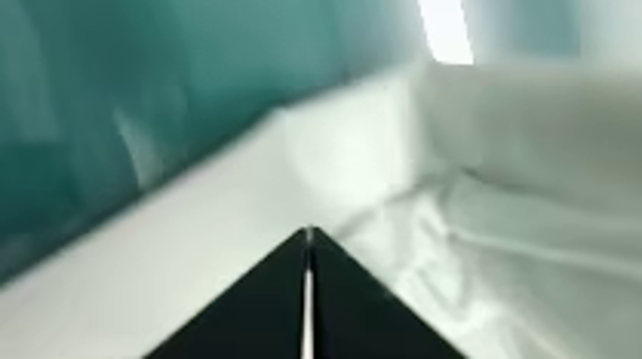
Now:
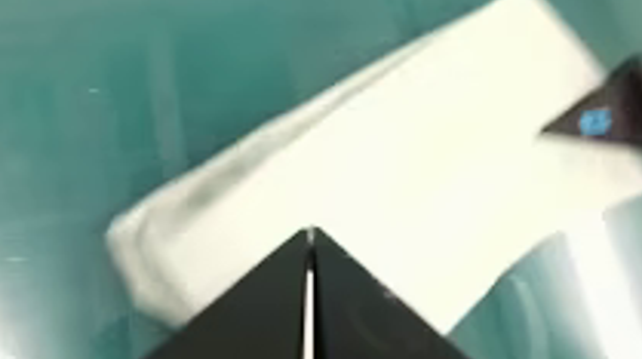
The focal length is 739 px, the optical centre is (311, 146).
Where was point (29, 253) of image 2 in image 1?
out of view
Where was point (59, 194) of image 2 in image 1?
out of view
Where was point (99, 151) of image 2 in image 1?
out of view
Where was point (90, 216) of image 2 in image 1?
out of view
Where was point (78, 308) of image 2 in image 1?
out of view
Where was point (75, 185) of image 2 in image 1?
out of view
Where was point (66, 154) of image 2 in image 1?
out of view
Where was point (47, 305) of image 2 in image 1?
out of view
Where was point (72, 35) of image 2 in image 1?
out of view
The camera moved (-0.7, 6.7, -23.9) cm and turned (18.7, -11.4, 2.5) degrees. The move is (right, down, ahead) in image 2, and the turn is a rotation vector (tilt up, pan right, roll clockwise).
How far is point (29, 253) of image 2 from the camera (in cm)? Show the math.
In image 1: out of view, so can't triangulate
Depth by eye ≈ 49.7 cm
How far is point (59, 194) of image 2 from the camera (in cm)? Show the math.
In image 1: out of view, so can't triangulate
Depth by eye ≈ 51.7 cm
